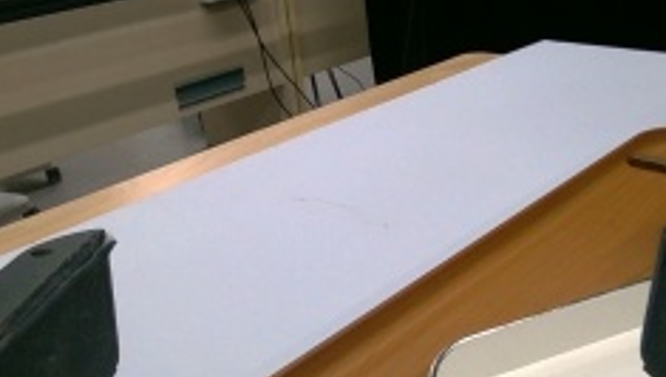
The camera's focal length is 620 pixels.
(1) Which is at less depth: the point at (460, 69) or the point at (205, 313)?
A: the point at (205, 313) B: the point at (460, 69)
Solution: A
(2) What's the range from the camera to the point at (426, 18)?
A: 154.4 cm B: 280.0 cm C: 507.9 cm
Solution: A
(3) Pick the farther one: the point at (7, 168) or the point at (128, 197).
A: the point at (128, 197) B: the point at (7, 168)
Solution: B
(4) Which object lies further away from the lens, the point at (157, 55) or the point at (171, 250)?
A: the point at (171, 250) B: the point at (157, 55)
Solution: B
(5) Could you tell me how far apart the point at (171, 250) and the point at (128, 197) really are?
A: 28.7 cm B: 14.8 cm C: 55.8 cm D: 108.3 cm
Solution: B
